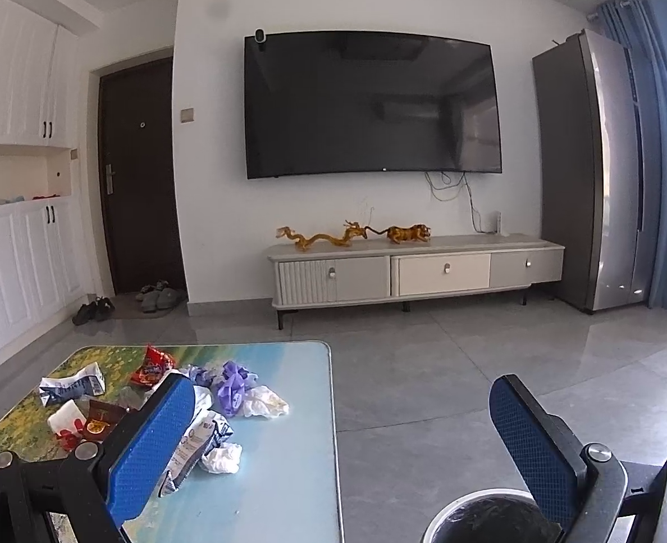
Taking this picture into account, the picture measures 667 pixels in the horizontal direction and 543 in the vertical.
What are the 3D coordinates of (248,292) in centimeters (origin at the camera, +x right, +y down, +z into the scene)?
(-52.5, 12.9, 209.6)

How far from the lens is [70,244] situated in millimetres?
2189

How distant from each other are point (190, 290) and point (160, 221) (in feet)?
2.75

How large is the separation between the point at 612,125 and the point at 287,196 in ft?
6.55

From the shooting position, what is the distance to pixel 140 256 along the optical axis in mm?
2591

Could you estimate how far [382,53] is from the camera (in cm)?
173.8

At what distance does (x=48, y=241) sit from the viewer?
190.2 cm

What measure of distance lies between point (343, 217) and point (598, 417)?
1.65 meters

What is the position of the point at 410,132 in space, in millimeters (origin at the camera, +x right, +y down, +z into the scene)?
(442, -807, 1872)

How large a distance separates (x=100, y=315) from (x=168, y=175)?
3.924 ft

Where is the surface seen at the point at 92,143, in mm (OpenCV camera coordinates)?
(-2041, -1088, 2265)

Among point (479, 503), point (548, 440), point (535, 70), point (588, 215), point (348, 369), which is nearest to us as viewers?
point (548, 440)

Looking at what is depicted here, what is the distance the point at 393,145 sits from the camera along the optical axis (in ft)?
6.18

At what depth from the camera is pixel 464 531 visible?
1.464ft

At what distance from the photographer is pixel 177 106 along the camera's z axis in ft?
5.95

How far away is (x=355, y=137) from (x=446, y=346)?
1221 mm

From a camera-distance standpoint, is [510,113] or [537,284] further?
[537,284]

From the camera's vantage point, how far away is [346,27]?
1.74m

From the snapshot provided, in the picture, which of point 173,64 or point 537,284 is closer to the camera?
point 173,64

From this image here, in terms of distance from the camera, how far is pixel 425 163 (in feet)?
6.31

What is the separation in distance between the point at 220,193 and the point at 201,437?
1805mm

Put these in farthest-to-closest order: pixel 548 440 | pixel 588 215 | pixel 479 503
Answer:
pixel 588 215 → pixel 479 503 → pixel 548 440
